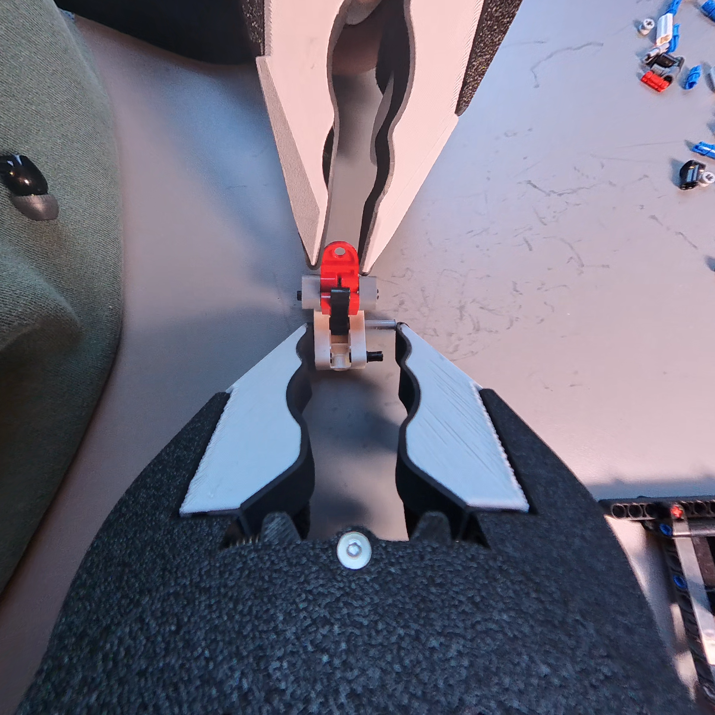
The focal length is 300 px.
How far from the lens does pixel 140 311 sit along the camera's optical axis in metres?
0.151

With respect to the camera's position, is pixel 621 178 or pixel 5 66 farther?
pixel 621 178

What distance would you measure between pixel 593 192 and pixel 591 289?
6.1 centimetres

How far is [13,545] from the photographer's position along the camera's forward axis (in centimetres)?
12.3

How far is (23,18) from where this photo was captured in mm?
122

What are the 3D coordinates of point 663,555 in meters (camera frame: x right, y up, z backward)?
(0.151, -0.097, -0.147)

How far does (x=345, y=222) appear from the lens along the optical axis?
165mm

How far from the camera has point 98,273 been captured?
0.442ft

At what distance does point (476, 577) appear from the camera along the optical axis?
48 mm

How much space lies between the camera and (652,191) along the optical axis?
17.9cm

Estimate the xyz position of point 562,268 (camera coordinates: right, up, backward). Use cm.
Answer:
(11.5, 5.0, -16.8)

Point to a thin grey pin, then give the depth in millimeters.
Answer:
[380, 322], 155 millimeters

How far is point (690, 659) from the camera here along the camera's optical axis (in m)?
0.140

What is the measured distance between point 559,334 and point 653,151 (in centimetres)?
13.6

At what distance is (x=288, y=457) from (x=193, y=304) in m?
0.117

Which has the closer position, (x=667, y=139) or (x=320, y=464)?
(x=320, y=464)

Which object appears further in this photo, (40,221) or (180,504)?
(40,221)

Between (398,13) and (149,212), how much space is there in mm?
143
